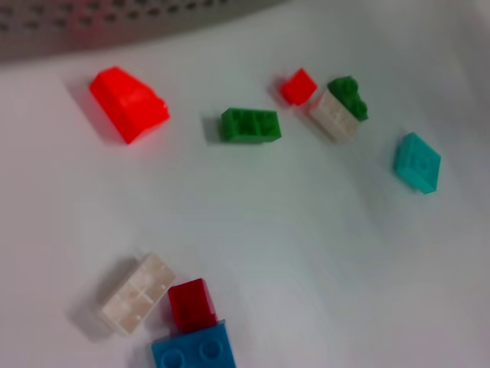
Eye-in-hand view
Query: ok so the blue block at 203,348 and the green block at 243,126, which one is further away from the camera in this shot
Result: green block
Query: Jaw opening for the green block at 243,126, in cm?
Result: 1.8
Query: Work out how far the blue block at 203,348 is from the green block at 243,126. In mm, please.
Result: 116
